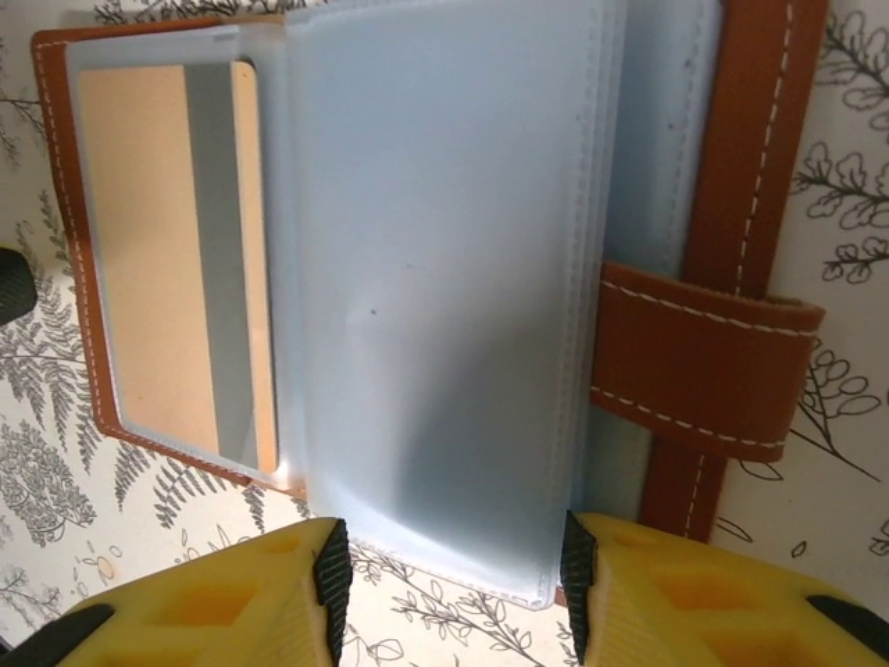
sideways move needed to align with the tan card near (x=146, y=236)? 6.9 centimetres to the left
Distance and direction, both horizontal and vertical, from the gripper's aim to the bluish translucent sleeve near (x=445, y=278)? 0.2 centimetres to the left / 4.4 centimetres up
Given the wrist camera frame, should the end effector be moved up or down to point directly at the tan card near (x=146, y=236)? up
Measured only along the gripper's pointing direction, how far away from the fingertips is the tan card near (x=146, y=236)? about 5.0 centimetres
How far forward must the end effector still travel before its fingertips draw even with the bluish translucent sleeve near (x=445, y=278)? about 1.0 centimetres
